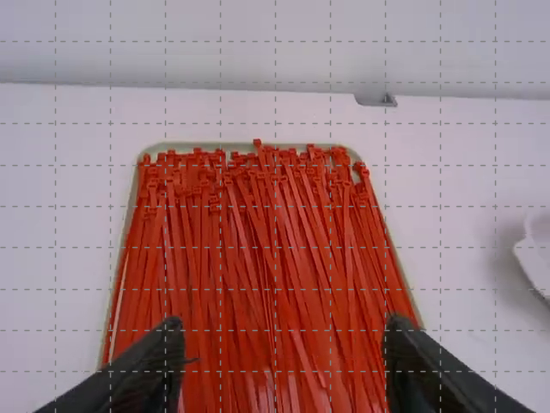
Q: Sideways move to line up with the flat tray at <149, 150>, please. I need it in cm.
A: left by 15
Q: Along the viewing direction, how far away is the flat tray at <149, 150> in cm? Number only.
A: 38
